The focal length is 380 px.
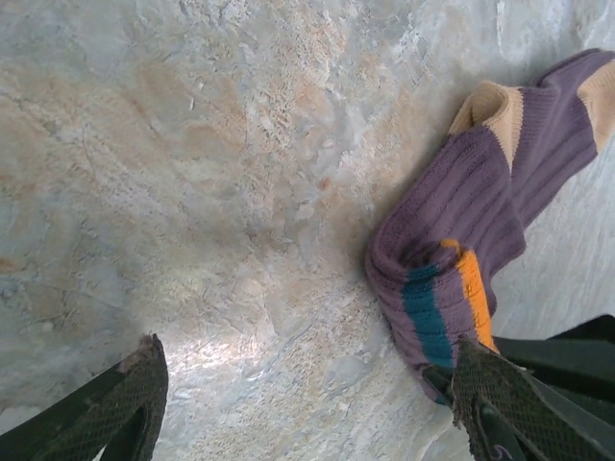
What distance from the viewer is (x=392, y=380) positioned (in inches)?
6.91

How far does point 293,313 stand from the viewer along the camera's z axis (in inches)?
5.18

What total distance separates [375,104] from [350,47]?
2.2cm

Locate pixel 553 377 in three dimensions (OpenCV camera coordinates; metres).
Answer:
(0.105, 0.061, 0.157)

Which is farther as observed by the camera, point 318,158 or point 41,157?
point 318,158

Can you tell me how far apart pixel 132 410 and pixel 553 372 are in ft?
0.53

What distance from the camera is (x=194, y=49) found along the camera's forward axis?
0.319ft

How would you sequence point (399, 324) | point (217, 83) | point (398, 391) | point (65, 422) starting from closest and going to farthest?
point (65, 422) < point (217, 83) < point (399, 324) < point (398, 391)

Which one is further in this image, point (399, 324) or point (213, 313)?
point (399, 324)

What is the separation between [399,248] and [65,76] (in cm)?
11.8

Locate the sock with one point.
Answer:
[461, 241]

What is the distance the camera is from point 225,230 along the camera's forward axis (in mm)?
111

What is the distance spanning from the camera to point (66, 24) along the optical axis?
8.0cm

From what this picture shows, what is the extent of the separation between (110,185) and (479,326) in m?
0.13

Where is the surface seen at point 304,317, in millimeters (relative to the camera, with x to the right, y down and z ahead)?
(-1, 30, 135)

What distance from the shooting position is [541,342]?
0.16 m

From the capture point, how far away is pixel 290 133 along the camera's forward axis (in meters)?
0.12

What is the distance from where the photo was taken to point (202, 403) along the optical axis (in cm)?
11.4
